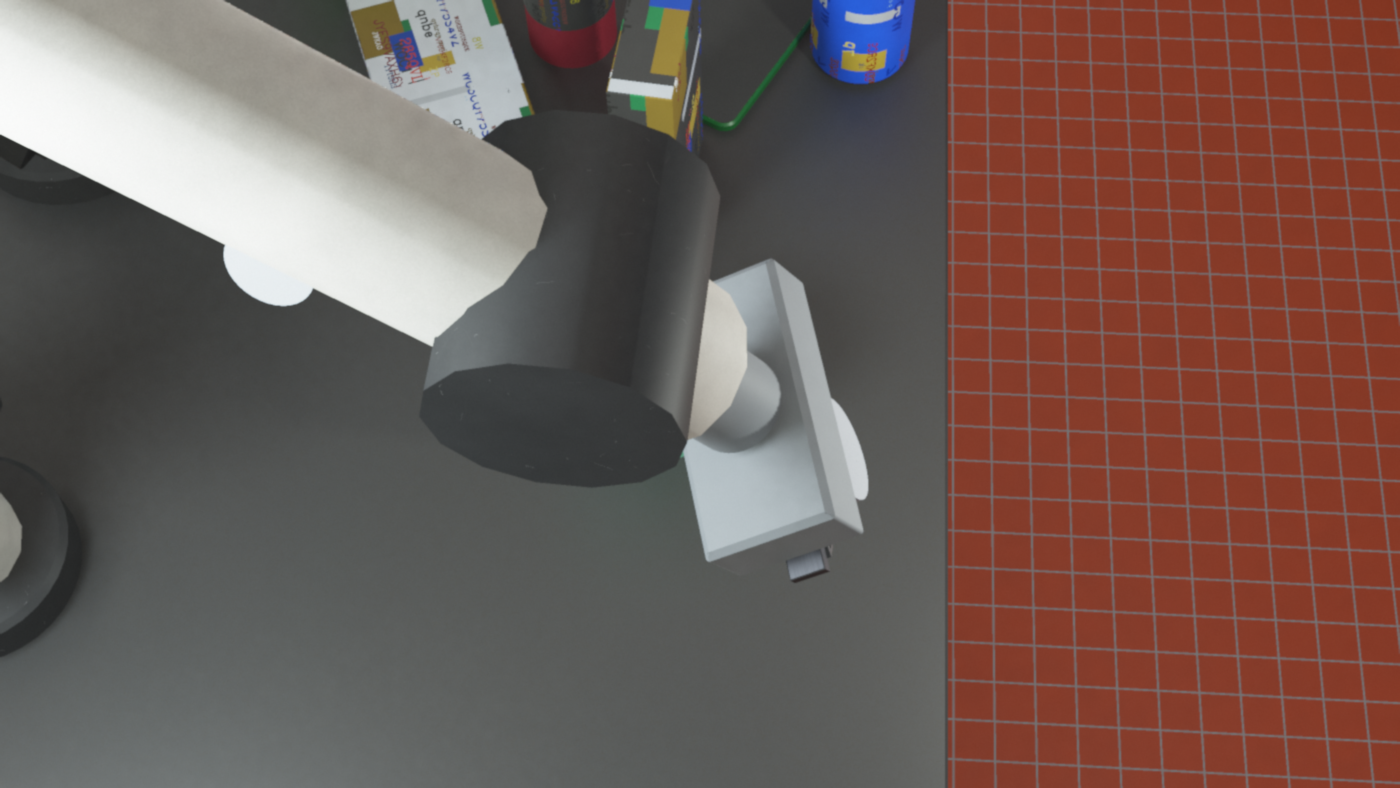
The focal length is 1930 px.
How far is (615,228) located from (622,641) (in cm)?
50.9

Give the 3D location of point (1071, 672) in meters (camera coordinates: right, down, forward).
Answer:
(0.391, 0.293, 2.025)

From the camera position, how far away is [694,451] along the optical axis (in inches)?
31.28

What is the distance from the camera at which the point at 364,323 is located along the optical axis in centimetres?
120.7

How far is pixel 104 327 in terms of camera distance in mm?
1208

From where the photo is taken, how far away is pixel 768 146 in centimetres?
126.5

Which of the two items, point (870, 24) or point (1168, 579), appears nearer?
point (870, 24)

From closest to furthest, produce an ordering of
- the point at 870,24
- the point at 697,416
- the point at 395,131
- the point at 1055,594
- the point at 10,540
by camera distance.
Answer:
1. the point at 395,131
2. the point at 697,416
3. the point at 10,540
4. the point at 870,24
5. the point at 1055,594

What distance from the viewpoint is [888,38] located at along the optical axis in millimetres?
1244

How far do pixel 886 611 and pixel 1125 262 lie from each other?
1239mm

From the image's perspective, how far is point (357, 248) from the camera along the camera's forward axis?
0.618 meters

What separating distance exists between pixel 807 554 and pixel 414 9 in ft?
2.018

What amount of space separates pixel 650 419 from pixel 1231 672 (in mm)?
1527

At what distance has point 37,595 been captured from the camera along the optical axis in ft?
3.572

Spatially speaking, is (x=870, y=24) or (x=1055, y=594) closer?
(x=870, y=24)

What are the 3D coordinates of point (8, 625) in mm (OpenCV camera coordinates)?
(-389, 130, 1082)

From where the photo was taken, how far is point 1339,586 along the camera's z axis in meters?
2.066

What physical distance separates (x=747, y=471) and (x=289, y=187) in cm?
24.9

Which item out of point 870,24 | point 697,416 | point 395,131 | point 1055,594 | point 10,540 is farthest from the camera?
point 1055,594

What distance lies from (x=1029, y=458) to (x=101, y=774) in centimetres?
128.3

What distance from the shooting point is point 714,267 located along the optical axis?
1.223 meters

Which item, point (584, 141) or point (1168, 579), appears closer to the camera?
point (584, 141)

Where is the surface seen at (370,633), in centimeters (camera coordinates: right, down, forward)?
(-19.0, 13.8, 111.2)
